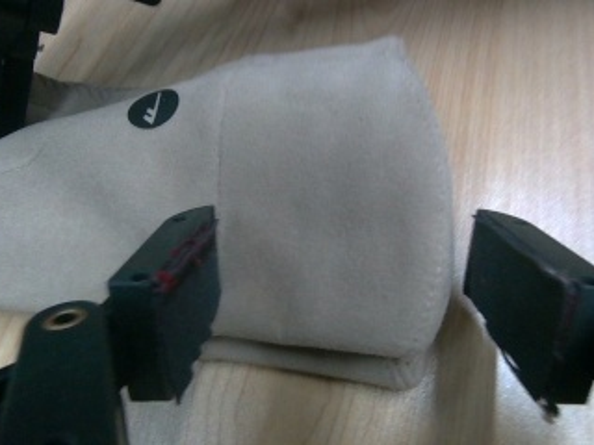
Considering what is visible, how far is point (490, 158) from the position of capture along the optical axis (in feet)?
0.41

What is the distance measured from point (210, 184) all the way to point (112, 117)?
39mm

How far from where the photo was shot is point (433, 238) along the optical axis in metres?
0.09

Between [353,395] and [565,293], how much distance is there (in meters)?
0.06

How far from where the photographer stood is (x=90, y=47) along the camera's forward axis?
18.1cm

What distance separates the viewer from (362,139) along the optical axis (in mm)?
102

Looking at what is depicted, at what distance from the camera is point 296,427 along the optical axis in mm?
101

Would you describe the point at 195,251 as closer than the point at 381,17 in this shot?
Yes

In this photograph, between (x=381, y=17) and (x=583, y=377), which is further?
(x=381, y=17)

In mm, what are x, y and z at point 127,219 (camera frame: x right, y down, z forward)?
(-44, -1, 104)

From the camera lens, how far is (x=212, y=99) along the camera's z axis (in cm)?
11.2

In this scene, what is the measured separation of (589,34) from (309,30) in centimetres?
10.3

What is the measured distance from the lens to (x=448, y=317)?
107 millimetres

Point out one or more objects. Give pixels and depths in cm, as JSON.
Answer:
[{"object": "cuff", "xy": [322, 241], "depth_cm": 10.3}, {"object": "round black logo", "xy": [153, 108], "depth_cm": 11.2}]

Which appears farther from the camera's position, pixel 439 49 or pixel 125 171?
pixel 439 49

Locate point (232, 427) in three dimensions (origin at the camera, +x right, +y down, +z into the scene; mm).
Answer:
(-17, 53, 104)

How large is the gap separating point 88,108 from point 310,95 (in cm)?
9.6

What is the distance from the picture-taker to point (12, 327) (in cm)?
12.7
